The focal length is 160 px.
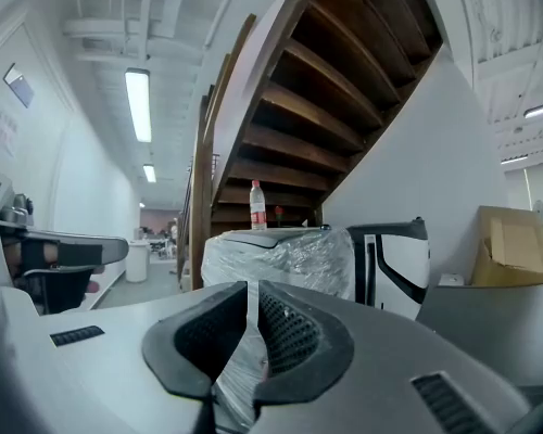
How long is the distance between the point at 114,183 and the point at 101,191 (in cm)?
54.8

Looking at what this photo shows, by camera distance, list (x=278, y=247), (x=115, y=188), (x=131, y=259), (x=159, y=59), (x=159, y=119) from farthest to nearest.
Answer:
(x=131, y=259) → (x=115, y=188) → (x=159, y=119) → (x=159, y=59) → (x=278, y=247)

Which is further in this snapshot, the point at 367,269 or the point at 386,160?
the point at 386,160

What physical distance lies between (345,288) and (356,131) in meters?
1.348

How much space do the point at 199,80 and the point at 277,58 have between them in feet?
3.508

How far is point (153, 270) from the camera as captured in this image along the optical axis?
3272 millimetres

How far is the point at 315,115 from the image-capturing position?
3.138 feet

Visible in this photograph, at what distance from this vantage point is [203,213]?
1202mm

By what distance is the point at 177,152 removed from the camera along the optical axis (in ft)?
8.667

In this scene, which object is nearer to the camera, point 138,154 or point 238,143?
point 238,143

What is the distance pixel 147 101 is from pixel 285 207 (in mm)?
1734

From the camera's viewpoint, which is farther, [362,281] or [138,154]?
[138,154]

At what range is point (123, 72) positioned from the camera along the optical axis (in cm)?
82.9

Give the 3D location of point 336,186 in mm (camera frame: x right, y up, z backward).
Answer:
(682, 315, -1677)

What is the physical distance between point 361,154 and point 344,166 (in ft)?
0.636

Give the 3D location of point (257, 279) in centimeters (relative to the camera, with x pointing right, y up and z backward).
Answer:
(-3.8, -19.2, -49.1)

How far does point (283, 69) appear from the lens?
67.7cm

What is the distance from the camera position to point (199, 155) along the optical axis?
3.935 ft

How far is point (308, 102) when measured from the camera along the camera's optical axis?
92.2cm

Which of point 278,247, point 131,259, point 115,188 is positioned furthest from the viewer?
point 131,259

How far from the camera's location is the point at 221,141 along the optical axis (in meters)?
1.070

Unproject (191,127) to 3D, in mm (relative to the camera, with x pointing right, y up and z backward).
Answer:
(-1127, 1293, -1975)

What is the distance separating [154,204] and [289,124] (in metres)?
4.314
